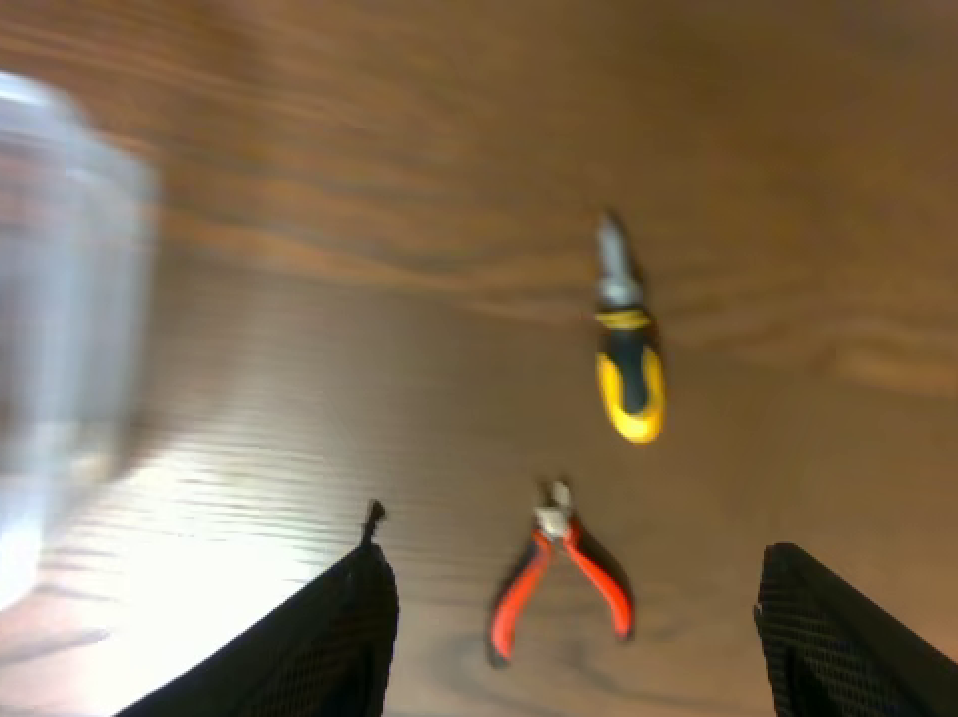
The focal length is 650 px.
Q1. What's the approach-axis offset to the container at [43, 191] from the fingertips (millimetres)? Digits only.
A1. 225

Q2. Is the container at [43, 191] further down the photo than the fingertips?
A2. no

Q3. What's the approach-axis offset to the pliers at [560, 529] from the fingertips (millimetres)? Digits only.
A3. 222

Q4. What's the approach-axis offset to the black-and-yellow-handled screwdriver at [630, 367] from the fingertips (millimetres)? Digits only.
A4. 235

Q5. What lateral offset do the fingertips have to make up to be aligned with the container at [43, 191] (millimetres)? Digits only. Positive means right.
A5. -244

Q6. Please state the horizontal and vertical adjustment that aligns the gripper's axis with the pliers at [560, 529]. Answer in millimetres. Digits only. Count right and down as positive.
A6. -9, 170

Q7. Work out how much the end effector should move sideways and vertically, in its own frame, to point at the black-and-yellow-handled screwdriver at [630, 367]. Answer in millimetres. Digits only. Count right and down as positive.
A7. 28, 74

